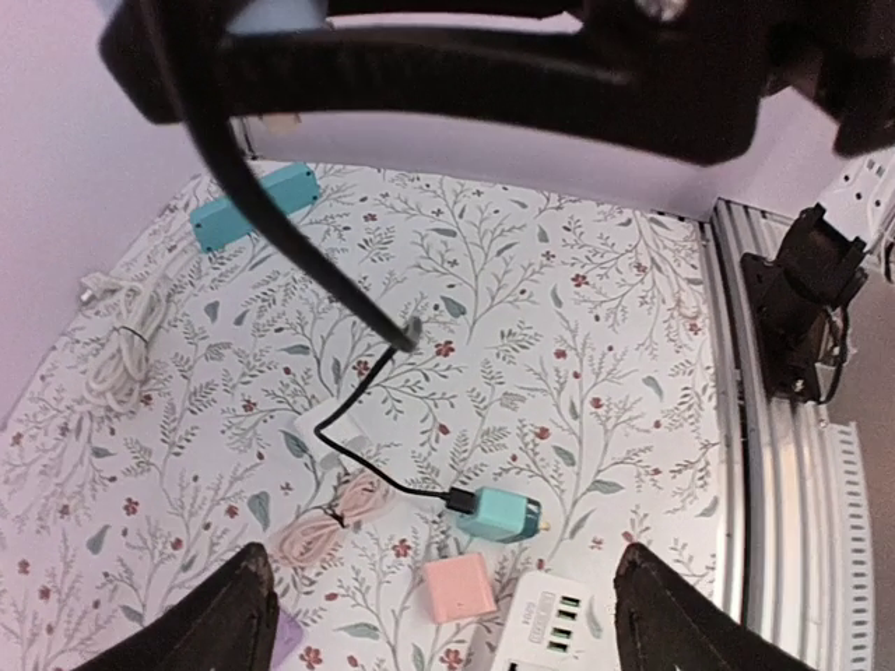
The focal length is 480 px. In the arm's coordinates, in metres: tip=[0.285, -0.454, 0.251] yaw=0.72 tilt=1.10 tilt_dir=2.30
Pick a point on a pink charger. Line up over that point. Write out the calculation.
Pink charger: pixel (457, 583)
Going straight down, the gripper lands at: (446, 627)
Offset right in the image ≈ 0.007 m
Offset up in the image ≈ 0.028 m
Image right, in the arm's axes = (cos(yaw), sin(yaw)) = (cos(0.72), sin(0.72)) = (0.752, 0.659)
Image up, in the arm's axes = (-sin(yaw), cos(yaw)) = (-0.659, 0.752)
Move = offset right × image right + offset up × image up = 0.007 × (0.752, 0.659) + 0.028 × (-0.659, 0.752) = (-0.013, 0.026) m
Target = tip + move = (0.285, -0.454) + (-0.013, 0.026) = (0.272, -0.428) m
Length of the move = √((-0.013)² + 0.026²) = 0.029 m
Lined up already (within 0.02 m)? 0.029 ≥ 0.02, so no
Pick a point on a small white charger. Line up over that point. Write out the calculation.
Small white charger: pixel (551, 621)
Going straight down, the gripper lands at: (446, 627)
Offset right in the image ≈ 0.067 m
Offset up in the image ≈ 0.000 m
Image right, in the arm's axes = (cos(yaw), sin(yaw)) = (cos(0.72), sin(0.72)) = (0.752, 0.659)
Image up, in the arm's axes = (-sin(yaw), cos(yaw)) = (-0.659, 0.752)
Move = offset right × image right + offset up × image up = 0.067 × (0.752, 0.659) + 0.000 × (-0.659, 0.752) = (0.050, 0.044) m
Target = tip + move = (0.285, -0.454) + (0.050, 0.044) = (0.335, -0.410) m
Length of the move = √(0.050² + 0.044²) = 0.067 m
Lined up already (within 0.02 m)? 0.067 ≥ 0.02, so no
